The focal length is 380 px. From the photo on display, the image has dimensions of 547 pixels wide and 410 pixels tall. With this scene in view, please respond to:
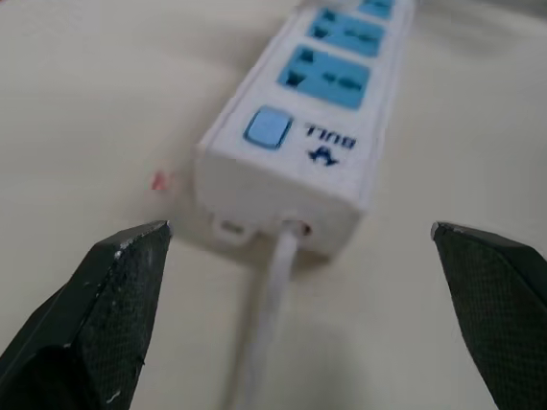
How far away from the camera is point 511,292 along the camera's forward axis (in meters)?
0.07

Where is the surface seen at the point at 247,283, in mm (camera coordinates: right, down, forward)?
(-9, 27, 131)

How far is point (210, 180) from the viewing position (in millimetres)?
125

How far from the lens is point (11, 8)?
0.668 feet

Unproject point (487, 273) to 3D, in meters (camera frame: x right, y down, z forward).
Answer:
(0.044, 0.014, 0.079)

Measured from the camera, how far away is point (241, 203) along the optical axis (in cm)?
12.9

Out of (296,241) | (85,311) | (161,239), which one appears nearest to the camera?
(85,311)

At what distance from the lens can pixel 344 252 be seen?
0.14 m

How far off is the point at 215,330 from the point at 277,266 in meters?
0.03

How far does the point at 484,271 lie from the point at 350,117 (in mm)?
79

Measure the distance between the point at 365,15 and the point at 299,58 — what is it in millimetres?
62

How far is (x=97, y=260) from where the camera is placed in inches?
2.70

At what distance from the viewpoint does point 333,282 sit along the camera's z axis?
0.13m

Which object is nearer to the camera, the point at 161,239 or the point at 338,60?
the point at 161,239

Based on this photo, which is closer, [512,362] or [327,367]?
[512,362]

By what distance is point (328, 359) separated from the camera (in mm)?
113

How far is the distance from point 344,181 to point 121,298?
76 millimetres

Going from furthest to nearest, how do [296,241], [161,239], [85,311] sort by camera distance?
[296,241] > [161,239] > [85,311]

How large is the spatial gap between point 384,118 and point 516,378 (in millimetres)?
103

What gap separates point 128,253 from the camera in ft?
0.24

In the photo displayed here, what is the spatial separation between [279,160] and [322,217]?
0.92 inches

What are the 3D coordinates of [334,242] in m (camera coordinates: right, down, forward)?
(0.021, 0.013, 0.129)

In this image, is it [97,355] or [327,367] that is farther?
[327,367]
